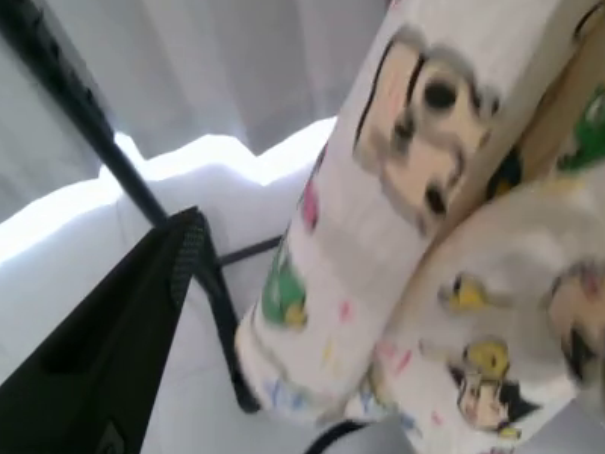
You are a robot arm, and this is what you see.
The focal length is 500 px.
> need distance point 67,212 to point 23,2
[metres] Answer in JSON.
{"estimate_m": 0.678}
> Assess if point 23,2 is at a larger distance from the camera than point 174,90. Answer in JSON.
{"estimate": false}
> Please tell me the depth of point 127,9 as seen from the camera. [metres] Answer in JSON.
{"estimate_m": 0.849}
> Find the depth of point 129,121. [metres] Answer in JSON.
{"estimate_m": 1.029}
